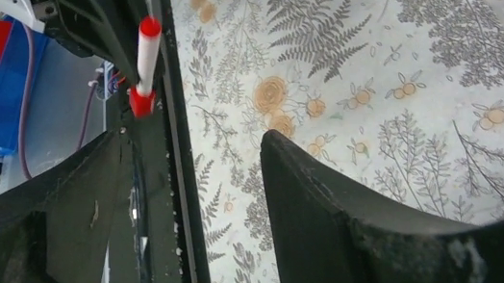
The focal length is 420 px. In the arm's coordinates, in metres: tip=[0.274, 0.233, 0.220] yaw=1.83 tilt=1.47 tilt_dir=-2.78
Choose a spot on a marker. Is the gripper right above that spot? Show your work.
Marker: pixel (146, 64)
Going straight down, the gripper lands at: (420, 232)
Gap right in the picture ≈ -0.044 m
Gap up in the picture ≈ 0.058 m
Picture right, in the arm's axes = (cos(yaw), sin(yaw)) = (cos(1.83), sin(1.83)) = (-0.256, 0.967)
Picture up, in the arm's axes = (-sin(yaw), cos(yaw)) = (-0.967, -0.256)
Move = gap right × picture right + gap up × picture up = -0.044 × (-0.256, 0.967) + 0.058 × (-0.967, -0.256) = (-0.045, -0.057) m
Target = tip + move = (0.274, 0.233) + (-0.045, -0.057) = (0.229, 0.176) m
Distance to move = √((-0.045)² + (-0.057)²) = 0.073 m
Lined up (within 0.02 m)? 0.073 ≥ 0.02, so no
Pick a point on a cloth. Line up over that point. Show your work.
Cloth: pixel (358, 42)
Going straight down, the gripper lands at: (420, 232)
Gap right in the picture ≈ -0.007 m
Gap up in the picture ≈ 0.163 m
Picture right, in the arm's axes = (cos(yaw), sin(yaw)) = (cos(1.83), sin(1.83)) = (-0.256, 0.967)
Picture up, in the arm's axes = (-sin(yaw), cos(yaw)) = (-0.967, -0.256)
Move = gap right × picture right + gap up × picture up = -0.007 × (-0.256, 0.967) + 0.163 × (-0.967, -0.256) = (-0.156, -0.048) m
Target = tip + move = (0.274, 0.233) + (-0.156, -0.048) = (0.118, 0.185) m
Distance to move = √((-0.156)² + (-0.048)²) = 0.163 m
Lined up before the move (within 0.02 m)? 0.163 ≥ 0.02, so no
